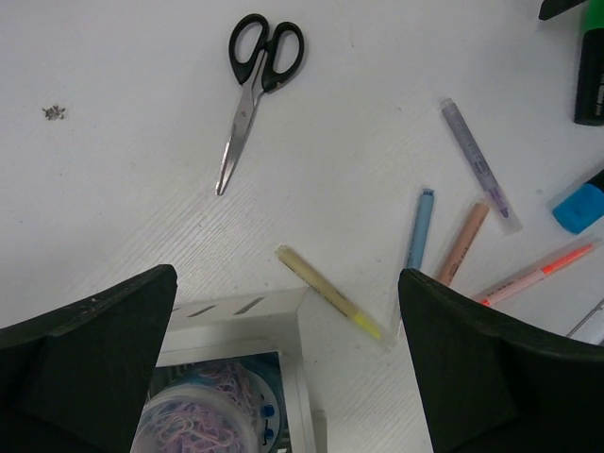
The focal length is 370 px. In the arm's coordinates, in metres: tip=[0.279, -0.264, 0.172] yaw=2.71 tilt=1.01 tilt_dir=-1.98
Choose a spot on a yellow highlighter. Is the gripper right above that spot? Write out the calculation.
Yellow highlighter: at (290, 259)
Going straight down, the gripper lands at: (299, 277)
Gap right in the image ≈ -0.008 m
Gap up in the image ≈ 0.014 m
Image right, in the arm's axes = (cos(yaw), sin(yaw)) = (cos(2.71), sin(2.71)) = (-0.908, 0.418)
Image up, in the arm's axes = (-sin(yaw), cos(yaw)) = (-0.418, -0.908)
Move = gap right × image right + gap up × image up = -0.008 × (-0.908, 0.418) + 0.014 × (-0.418, -0.908) = (0.001, -0.016) m
Target = tip + move = (0.279, -0.264) + (0.001, -0.016) = (0.280, -0.280) m
Length of the move = √(0.001² + (-0.016)²) = 0.016 m
Lined up (within 0.02 m)? 0.016 < 0.02, so yes
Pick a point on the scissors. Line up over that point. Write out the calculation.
Scissors: at (257, 75)
Going straight down, the gripper lands at: (299, 277)
Gap right in the image ≈ -0.035 m
Gap up in the image ≈ 0.170 m
Image right, in the arm's axes = (cos(yaw), sin(yaw)) = (cos(2.71), sin(2.71)) = (-0.908, 0.418)
Image up, in the arm's axes = (-sin(yaw), cos(yaw)) = (-0.418, -0.908)
Move = gap right × image right + gap up × image up = -0.035 × (-0.908, 0.418) + 0.170 × (-0.418, -0.908) = (-0.039, -0.169) m
Target = tip + move = (0.279, -0.264) + (-0.039, -0.169) = (0.240, -0.433) m
Length of the move = √((-0.039)² + (-0.169)²) = 0.173 m
Already lined up (within 0.02 m)? 0.173 ≥ 0.02, so no
